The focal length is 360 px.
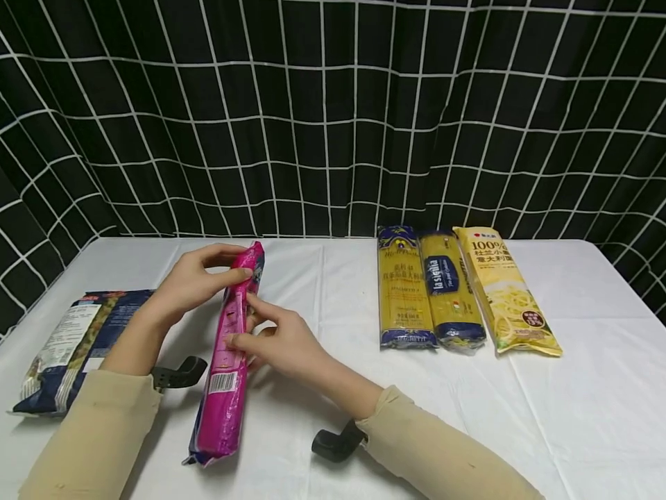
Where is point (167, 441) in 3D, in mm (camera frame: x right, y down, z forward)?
(-195, 249, 434)

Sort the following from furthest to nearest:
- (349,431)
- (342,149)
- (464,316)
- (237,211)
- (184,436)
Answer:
(237,211), (342,149), (464,316), (184,436), (349,431)

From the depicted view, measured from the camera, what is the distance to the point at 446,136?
59.6 centimetres

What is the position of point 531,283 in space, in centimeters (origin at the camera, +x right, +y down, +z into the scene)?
(34.6, 6.5, 61.0)

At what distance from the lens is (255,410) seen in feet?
1.53

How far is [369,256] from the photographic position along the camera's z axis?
2.255 feet

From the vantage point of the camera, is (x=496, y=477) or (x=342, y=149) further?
(x=342, y=149)

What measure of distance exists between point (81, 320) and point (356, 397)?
38.7 cm

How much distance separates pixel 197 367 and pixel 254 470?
0.14m

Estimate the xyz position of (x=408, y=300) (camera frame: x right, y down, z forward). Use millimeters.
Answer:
(120, 88, 563)

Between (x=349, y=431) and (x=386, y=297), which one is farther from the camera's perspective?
(x=386, y=297)

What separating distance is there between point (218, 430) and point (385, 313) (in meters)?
0.28

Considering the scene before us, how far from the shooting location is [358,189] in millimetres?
665

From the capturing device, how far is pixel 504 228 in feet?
2.29

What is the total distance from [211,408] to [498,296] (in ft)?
1.44

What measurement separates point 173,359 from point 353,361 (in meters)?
0.25

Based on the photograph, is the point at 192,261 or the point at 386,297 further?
the point at 386,297

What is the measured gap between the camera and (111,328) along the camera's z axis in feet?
1.59

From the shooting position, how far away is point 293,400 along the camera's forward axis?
0.47 metres

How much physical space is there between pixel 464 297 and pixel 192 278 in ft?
1.29

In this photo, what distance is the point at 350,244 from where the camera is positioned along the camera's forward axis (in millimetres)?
719

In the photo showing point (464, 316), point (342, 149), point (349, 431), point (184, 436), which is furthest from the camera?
point (342, 149)

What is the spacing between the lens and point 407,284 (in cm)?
58.9
